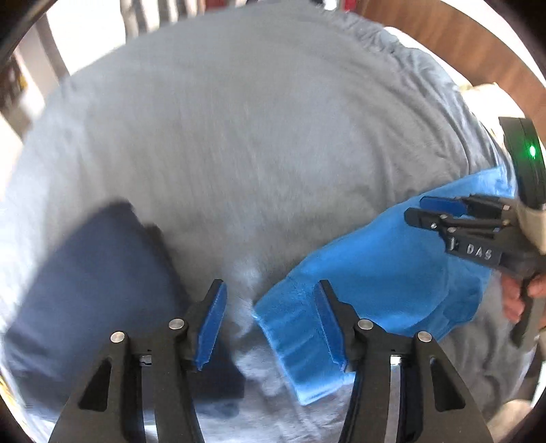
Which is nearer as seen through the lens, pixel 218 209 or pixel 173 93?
pixel 218 209

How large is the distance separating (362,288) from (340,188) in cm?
11.9

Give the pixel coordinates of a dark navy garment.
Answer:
[92,283]

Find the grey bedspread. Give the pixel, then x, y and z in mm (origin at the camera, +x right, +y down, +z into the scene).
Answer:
(239,119), at (-45, -154, 259)

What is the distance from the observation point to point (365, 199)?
0.744ft

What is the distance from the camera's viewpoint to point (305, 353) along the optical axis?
136mm

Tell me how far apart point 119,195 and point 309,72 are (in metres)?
0.393

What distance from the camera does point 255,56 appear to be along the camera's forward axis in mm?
340

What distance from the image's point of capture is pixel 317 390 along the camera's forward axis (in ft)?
0.410

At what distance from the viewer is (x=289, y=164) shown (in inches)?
9.29

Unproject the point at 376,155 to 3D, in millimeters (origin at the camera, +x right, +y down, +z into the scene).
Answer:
(145, -106, 254)

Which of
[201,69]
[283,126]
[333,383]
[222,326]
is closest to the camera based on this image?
[333,383]

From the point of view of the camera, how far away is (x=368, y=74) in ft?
1.140

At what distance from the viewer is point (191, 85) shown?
291mm

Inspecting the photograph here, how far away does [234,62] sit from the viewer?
0.327 meters

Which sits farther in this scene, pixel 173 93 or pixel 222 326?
pixel 173 93

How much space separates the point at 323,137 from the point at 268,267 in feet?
0.611

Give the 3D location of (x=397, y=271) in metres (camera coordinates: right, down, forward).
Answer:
(0.120, 0.039, 0.173)

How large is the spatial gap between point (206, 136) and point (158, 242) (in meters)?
0.148
